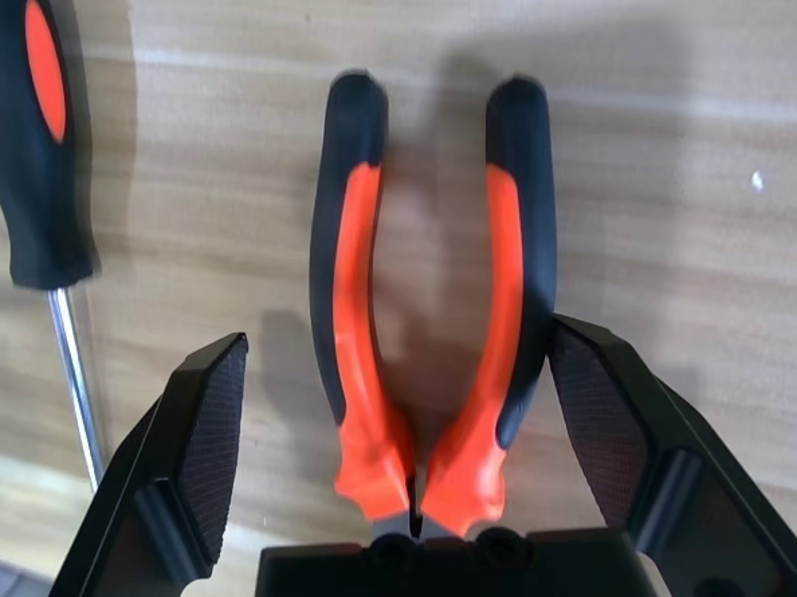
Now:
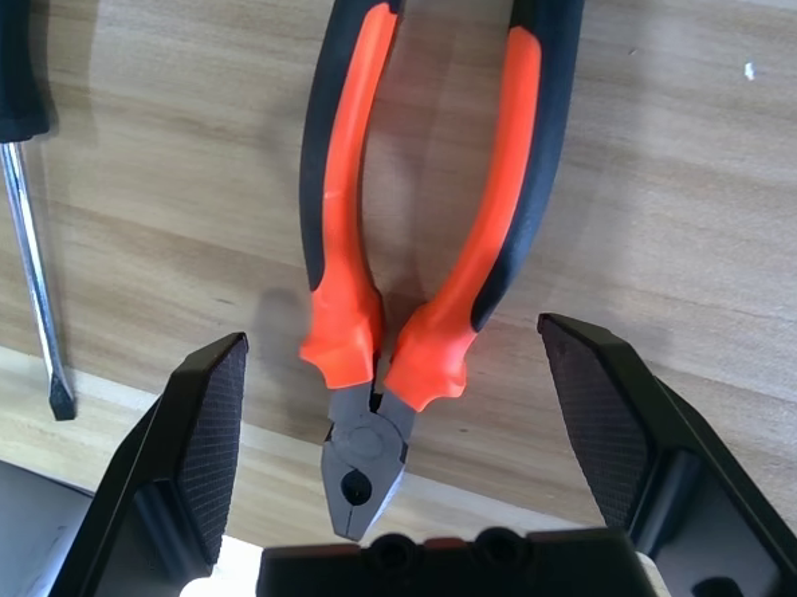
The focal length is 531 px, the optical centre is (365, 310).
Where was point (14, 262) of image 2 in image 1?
[63, 391]
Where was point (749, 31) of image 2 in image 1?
[750, 144]
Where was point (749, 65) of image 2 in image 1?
[756, 174]
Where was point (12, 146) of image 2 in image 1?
[60, 291]
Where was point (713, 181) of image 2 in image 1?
[737, 286]
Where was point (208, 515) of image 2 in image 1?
on the gripper
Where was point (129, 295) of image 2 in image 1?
hidden
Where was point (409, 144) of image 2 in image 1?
[426, 268]
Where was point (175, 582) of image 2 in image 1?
on the gripper
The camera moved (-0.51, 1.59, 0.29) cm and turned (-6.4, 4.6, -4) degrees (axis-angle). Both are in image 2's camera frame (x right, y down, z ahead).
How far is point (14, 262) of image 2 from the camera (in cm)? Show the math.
In image 1: (63, 391)
Lens distortion: small
Without the rotation = (63, 391) rotated by (6.4, -4.6, 4) degrees = (4, 310)
Parallax in y = 310 - 262 = 48 px
Pixels from centre = 310 - 310 = 0 px
Depth = (focal length * move down - pixels from centre * move ahead) / parallax = (531 * 1.59 - 0 * 0.29) / 48 = (844.29 - 0) / 48 = 844.29 / 48 = 17.6 cm
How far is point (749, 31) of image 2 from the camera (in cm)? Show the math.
In image 1: (750, 144)
Lens distortion: small
Without the rotation = (750, 144) rotated by (6.4, -4.6, 4) degrees = (714, 113)
Parallax in y = 113 - 31 = 82 px
Pixels from centre = 113 - 310 = -197 px
Depth = (focal length * move down - pixels from centre * move ahead) / parallax = (531 * 1.59 - (-197) * 0.29) / 82 = (844.29 - (-57.13)) / 82 = 901.42 / 82 = 11.0 cm
